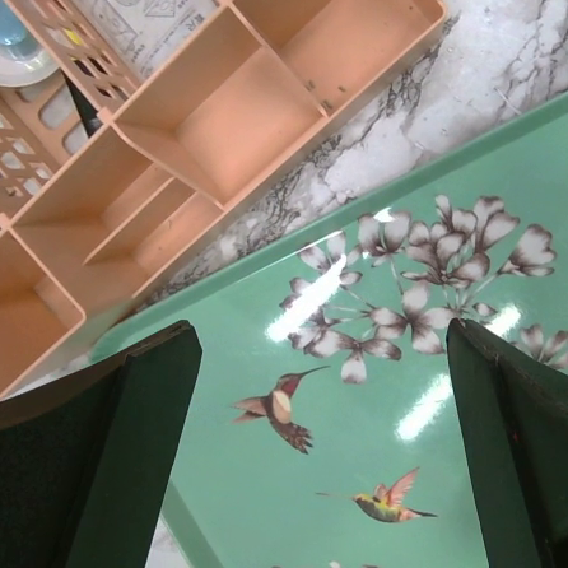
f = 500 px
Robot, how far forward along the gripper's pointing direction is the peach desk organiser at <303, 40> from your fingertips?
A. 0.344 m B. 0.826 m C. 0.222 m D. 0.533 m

C.

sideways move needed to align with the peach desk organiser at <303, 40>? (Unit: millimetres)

left by 17 mm

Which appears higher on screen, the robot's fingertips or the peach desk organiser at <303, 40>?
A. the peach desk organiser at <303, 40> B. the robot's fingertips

A.

